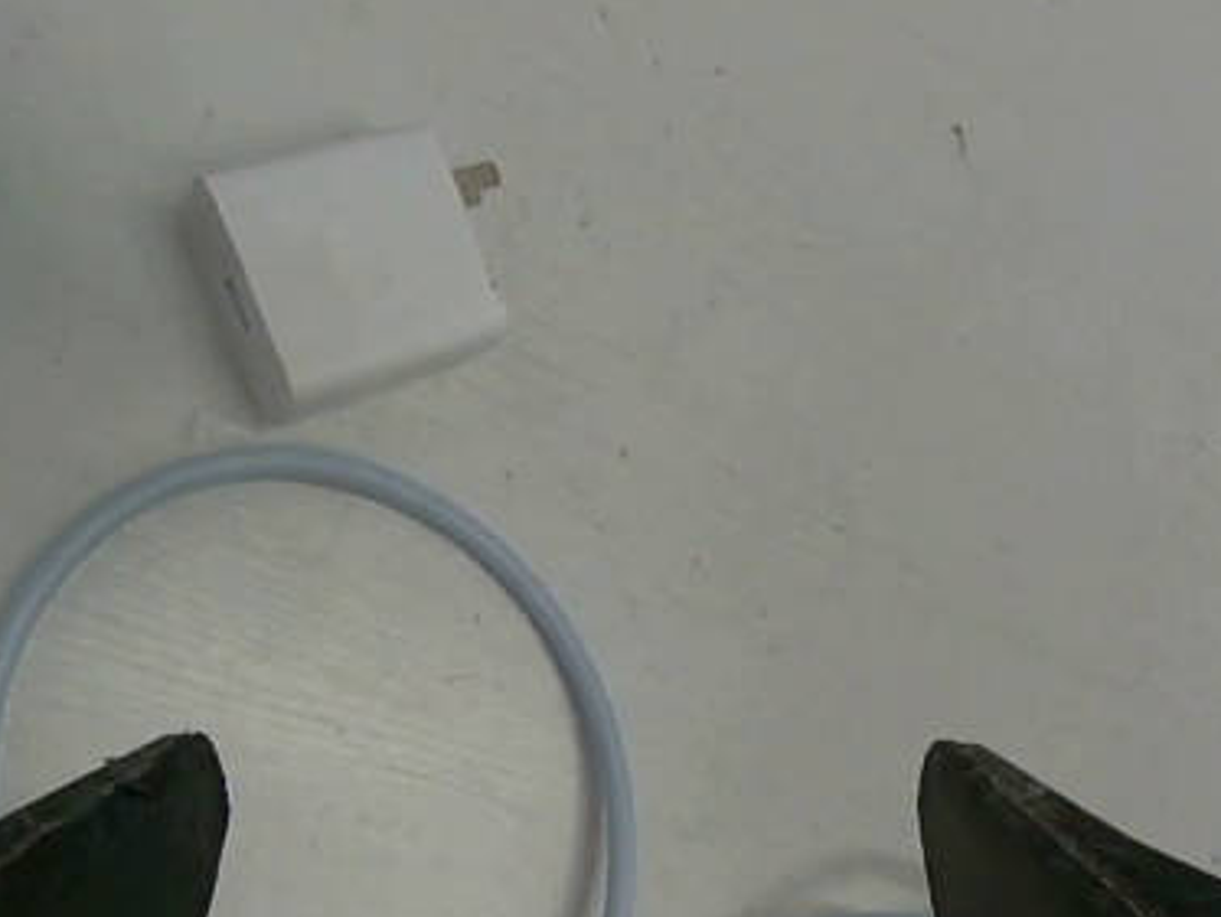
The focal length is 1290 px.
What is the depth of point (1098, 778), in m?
0.418
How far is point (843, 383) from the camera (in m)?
0.383
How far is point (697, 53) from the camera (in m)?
0.367
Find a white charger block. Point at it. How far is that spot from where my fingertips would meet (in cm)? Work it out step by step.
Where the fingertips would meet: pixel (566, 770), depth ≈ 14.9 cm
White charger block: pixel (334, 252), depth ≈ 28.4 cm
Forward = object depth − fingertip depth = 28.4 − 14.9 = 13.5 cm
Right of the fingertips ≈ -5.6 cm
Down from the fingertips ≈ -9.9 cm
Total distance = √(forward² + right² + down²) = √(13.5² + (-5.6)² + (-9.9)²) = 17.7 cm
